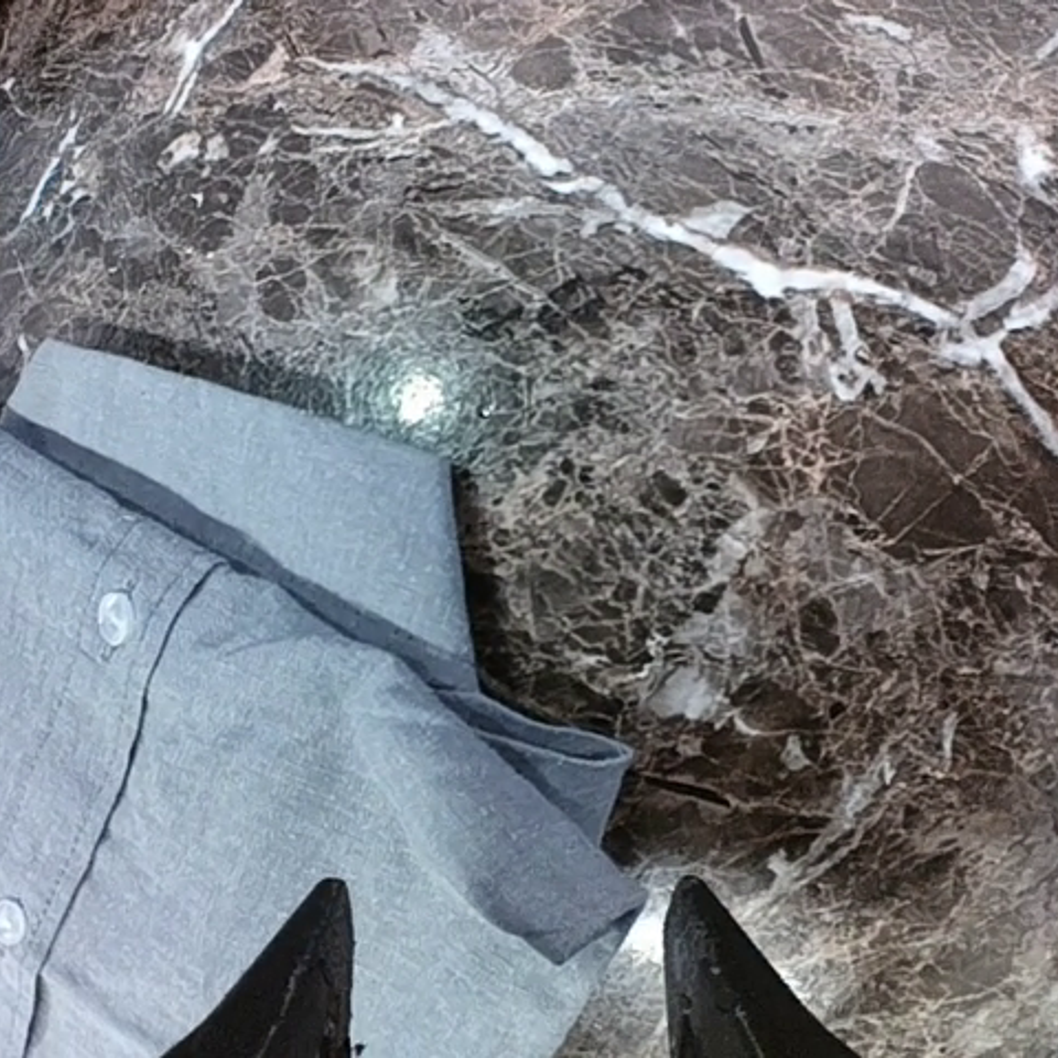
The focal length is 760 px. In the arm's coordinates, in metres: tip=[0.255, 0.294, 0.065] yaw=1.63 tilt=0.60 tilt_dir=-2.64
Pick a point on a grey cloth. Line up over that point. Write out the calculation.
Grey cloth: pixel (89, 794)
Where the gripper would land: (540, 873)
Offset right in the picture: about -0.107 m
Offset up in the picture: about -0.003 m
Picture right, in the arm's axes = (cos(yaw), sin(yaw)) = (cos(1.63), sin(1.63)) = (-0.059, 0.998)
Picture up, in the arm's axes = (-sin(yaw), cos(yaw)) = (-0.998, -0.059)
Move = offset right * picture right + offset up * picture up = -0.107 * (-0.059, 0.998) + (-0.003) * (-0.998, -0.059) = (0.009, -0.107) m
New position = tip + move = (0.255, 0.294) + (0.009, -0.107) = (0.264, 0.187) m
Distance to move = sqrt(0.009^2 + (-0.107)^2) = 0.107 m
Lined up before the move (within 0.02 m)? 0.107 >= 0.02, so no
